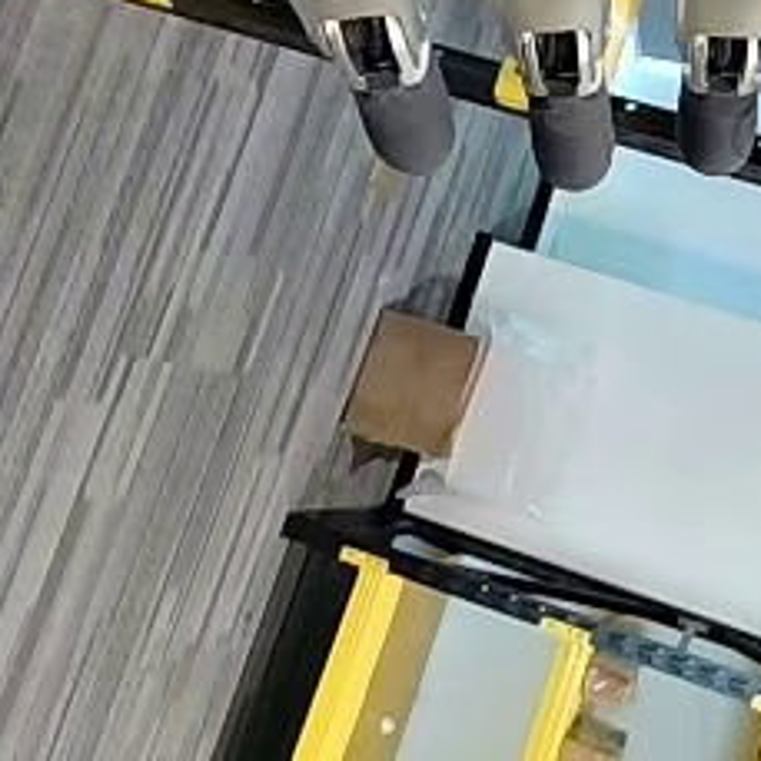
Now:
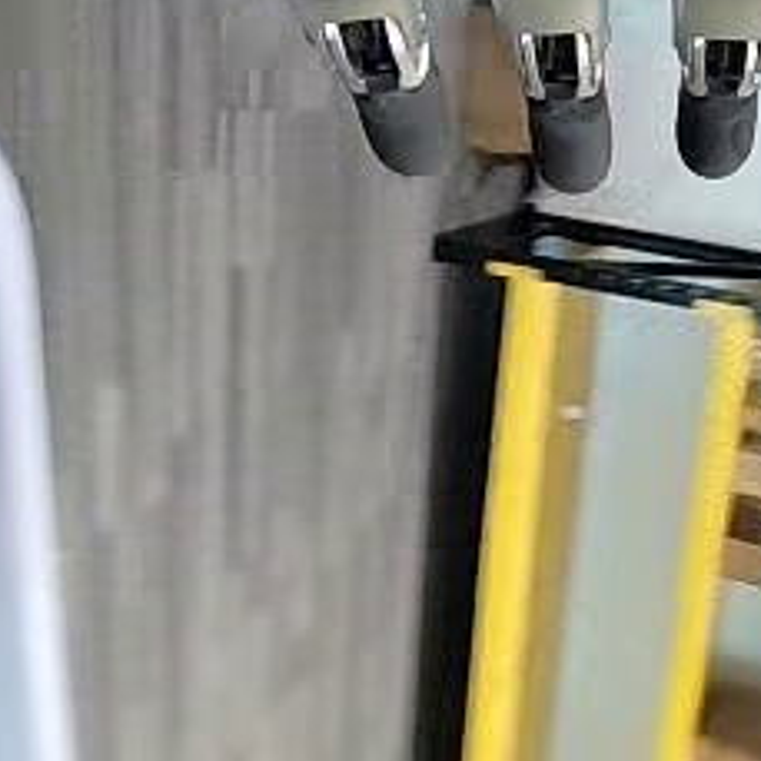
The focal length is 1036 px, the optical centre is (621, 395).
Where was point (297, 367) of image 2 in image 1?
[113, 620]
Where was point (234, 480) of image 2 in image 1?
[5, 730]
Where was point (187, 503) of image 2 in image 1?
out of view
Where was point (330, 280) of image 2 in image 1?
[175, 538]
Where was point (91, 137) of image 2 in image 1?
out of view
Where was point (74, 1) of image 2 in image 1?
[26, 230]
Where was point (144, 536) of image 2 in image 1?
out of view
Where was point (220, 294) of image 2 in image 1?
[62, 527]
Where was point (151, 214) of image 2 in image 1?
[23, 433]
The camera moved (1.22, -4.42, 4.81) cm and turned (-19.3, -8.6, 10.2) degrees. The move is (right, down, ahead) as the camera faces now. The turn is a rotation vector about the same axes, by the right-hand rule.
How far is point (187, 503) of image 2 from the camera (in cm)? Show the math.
Match in image 1: out of view, so can't triangulate
Estimated depth ≈ 104.8 cm
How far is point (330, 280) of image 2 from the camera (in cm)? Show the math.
Match in image 1: (175, 538)
Lens distortion: small
Corrected for the turn = (175, 538) rotated by (19.3, 8.6, -10.2) degrees = (350, 248)
Disparity in y = 248 − 280 = -32 px
Pixels from centre = 248 − 395 = -147 px
Depth = (focal length × move down − pixels from centre × move ahead) ÷ disparity = (1036 × (-4.42) − (-147) × 4.81) ÷ (-32) = (-4579.12 − (-707.07)) ÷ (-32) = -3872.05 ÷ (-32) = 121.0 cm
